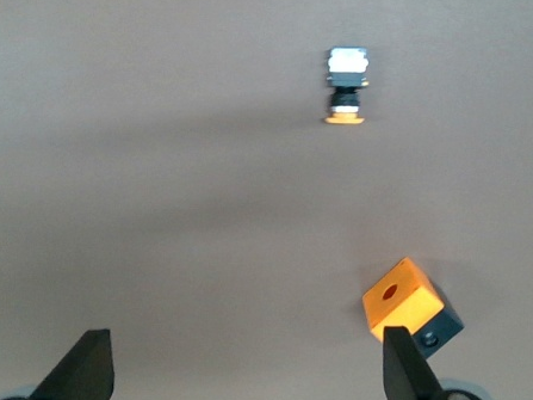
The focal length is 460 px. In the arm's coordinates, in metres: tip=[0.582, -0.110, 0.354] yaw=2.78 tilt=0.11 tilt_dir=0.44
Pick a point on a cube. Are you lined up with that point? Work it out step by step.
Cube: pixel (402, 300)
Where the gripper would land: (290, 158)
Error right in the image ~ 0.116 m
Error up in the image ~ -0.134 m
Image right, in the arm's axes = (cos(yaw), sin(yaw)) = (cos(2.78), sin(2.78)) = (-0.935, 0.354)
Image up, in the arm's axes = (-sin(yaw), cos(yaw)) = (-0.354, -0.935)
Move = error right * image right + error up * image up = 0.116 * (-0.935, 0.354) + (-0.134) * (-0.354, -0.935) = (-0.061, 0.166) m
New position = tip + move = (0.582, -0.110) + (-0.061, 0.166) = (0.521, 0.056) m
Length of the move = sqrt((-0.061)**2 + 0.166**2) = 0.177 m
Lined up (within 0.02 m)? 0.177 >= 0.02, so no
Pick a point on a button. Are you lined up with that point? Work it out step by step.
Button: pixel (344, 88)
Where the gripper would land: (290, 158)
Error right in the image ~ 0.056 m
Error up in the image ~ 0.077 m
Image right, in the arm's axes = (cos(yaw), sin(yaw)) = (cos(2.78), sin(2.78)) = (-0.935, 0.354)
Image up, in the arm's axes = (-sin(yaw), cos(yaw)) = (-0.354, -0.935)
Move = error right * image right + error up * image up = 0.056 * (-0.935, 0.354) + 0.077 * (-0.354, -0.935) = (-0.080, -0.052) m
New position = tip + move = (0.582, -0.110) + (-0.080, -0.052) = (0.502, -0.162) m
Length of the move = sqrt((-0.080)**2 + (-0.052)**2) = 0.095 m
Lined up (within 0.02 m)? 0.095 >= 0.02, so no
